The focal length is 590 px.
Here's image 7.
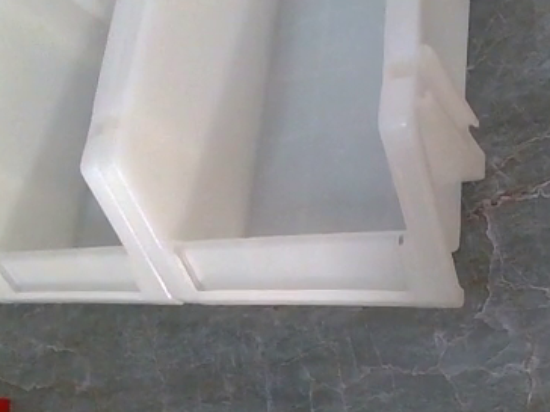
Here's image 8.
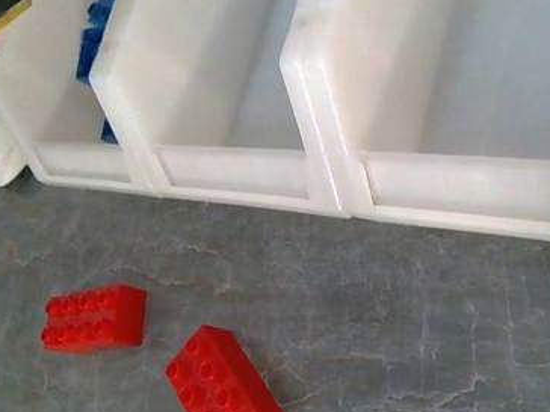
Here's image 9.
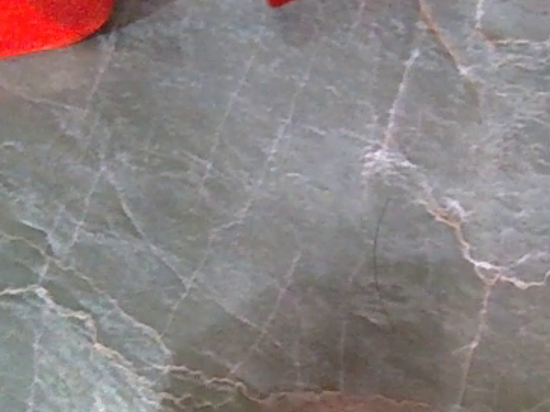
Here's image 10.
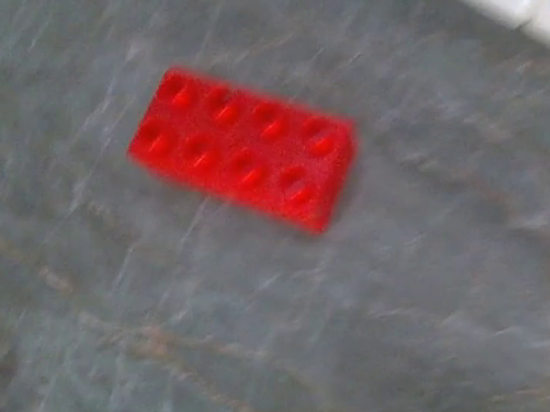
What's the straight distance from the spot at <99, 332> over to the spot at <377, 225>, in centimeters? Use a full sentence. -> Between the spot at <99, 332> and the spot at <377, 225>, the distance is 9.6 cm.
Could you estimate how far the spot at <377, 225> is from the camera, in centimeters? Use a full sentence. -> Measured from the camera, the spot at <377, 225> is 18.3 cm away.
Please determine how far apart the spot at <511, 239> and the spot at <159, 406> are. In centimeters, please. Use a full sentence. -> The actual distance between the spot at <511, 239> and the spot at <159, 406> is close to 11.9 cm.
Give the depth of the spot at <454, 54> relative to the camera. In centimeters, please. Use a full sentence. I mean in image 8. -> The spot at <454, 54> appears at a camera distance of 26.0 cm.
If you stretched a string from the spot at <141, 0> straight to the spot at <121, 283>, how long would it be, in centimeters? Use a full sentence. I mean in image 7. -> Taking depth into account, the spot at <141, 0> and the spot at <121, 283> are 11.4 cm apart.
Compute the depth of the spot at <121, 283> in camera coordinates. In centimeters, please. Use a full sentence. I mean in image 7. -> Measured from the camera, the spot at <121, 283> is 26.0 cm away.
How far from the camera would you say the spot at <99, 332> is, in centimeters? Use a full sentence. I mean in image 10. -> The spot at <99, 332> appears at a camera distance of 19.6 cm.
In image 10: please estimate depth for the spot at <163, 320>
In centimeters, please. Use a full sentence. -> The z-distance from the camera to the spot at <163, 320> is 19.2 cm.
